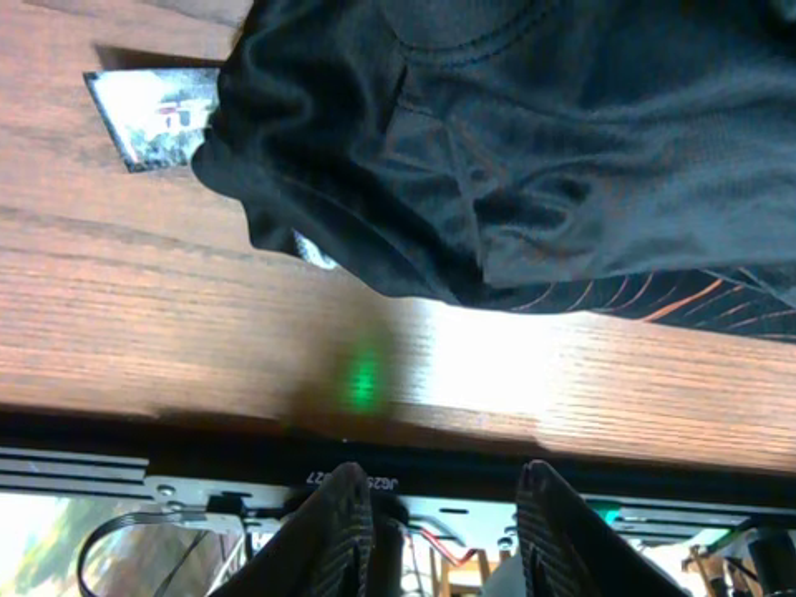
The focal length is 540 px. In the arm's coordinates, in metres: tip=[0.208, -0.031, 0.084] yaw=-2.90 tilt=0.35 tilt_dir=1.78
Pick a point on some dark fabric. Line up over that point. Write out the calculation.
Dark fabric: at (518, 150)
Where the gripper would land: (445, 186)
Offset right in the picture ≈ 0.020 m
Offset up in the picture ≈ 0.016 m
Picture right, in the arm's axes = (cos(yaw), sin(yaw)) = (cos(-2.90), sin(-2.90)) = (-0.971, -0.239)
Picture up, in the arm's axes = (-sin(yaw), cos(yaw)) = (0.239, -0.971)
Move = offset right · picture right + offset up · picture up = 0.020 · (-0.971, -0.239) + 0.016 · (0.239, -0.971) = (-0.016, -0.020) m
New position = tip + move = (0.208, -0.031) + (-0.016, -0.020) = (0.192, -0.051) m
Distance to move = √((-0.016)² + (-0.020)²) = 0.026 m
Lined up already (within 0.02 m)? 0.026 ≥ 0.02, so no
